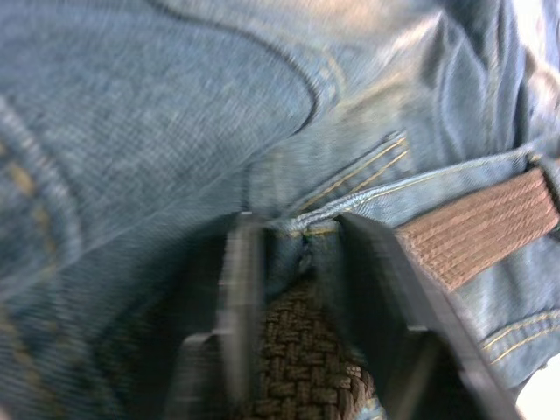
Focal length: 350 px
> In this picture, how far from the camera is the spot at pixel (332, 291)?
About 8.6 centimeters from the camera.
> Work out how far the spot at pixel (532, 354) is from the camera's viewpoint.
It's about 13.7 centimeters away.
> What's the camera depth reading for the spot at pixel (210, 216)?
8.3 centimeters from the camera.
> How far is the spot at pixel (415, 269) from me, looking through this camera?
It's roughly 6.6 centimeters from the lens.
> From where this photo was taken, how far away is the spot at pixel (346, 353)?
About 7.6 centimeters from the camera.
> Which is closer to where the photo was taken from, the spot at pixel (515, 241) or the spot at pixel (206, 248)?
That would be the spot at pixel (206, 248).
